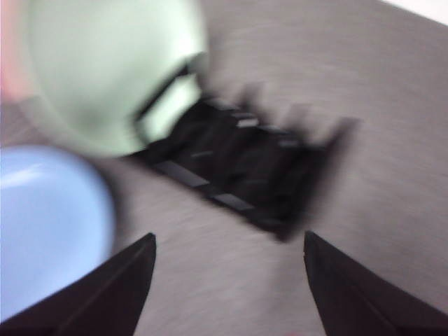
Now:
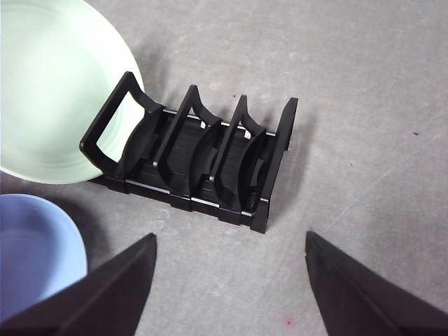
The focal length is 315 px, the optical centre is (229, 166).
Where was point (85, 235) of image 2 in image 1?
[111, 208]
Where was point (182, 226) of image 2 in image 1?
[210, 220]
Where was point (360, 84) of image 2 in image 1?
[406, 117]
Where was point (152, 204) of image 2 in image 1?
[183, 191]
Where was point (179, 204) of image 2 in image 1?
[209, 198]
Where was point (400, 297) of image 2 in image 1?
on the gripper
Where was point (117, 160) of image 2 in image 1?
[157, 140]
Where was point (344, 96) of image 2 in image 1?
[389, 126]
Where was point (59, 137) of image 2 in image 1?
[107, 105]
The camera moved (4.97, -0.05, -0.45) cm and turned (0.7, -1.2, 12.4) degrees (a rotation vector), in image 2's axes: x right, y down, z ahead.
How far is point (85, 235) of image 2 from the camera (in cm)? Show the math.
Match in image 1: (111, 208)
Lens distortion: small
Without the rotation = (111, 208) rotated by (-0.7, 1.2, -12.4) degrees = (130, 235)
Disparity in x = 130 − 85 = 45 px
Pixels from centre = 130 − 229 = -99 px
Depth = (focal length × move right − pixels from centre × move ahead) ÷ disparity = (315 × 4.97 − (-99) × (-0.45)) ÷ 45 = (1565.55 − 44.55) ÷ 45 = 1521 ÷ 45 = 33.8 cm
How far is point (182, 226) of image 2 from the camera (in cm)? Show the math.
Match in image 1: (210, 220)
Lens distortion: small
Without the rotation = (210, 220) rotated by (-0.7, 1.2, -12.4) degrees = (229, 226)
Disparity in x = 229 − 182 = 47 px
Pixels from centre = 229 − 229 = 0 px
Depth = (focal length × move right − pixels from centre × move ahead) ÷ disparity = (315 × 4.97 − 0 × (-0.45)) ÷ 47 = (1565.55 − 0) ÷ 47 = 1565.55 ÷ 47 = 33.3 cm
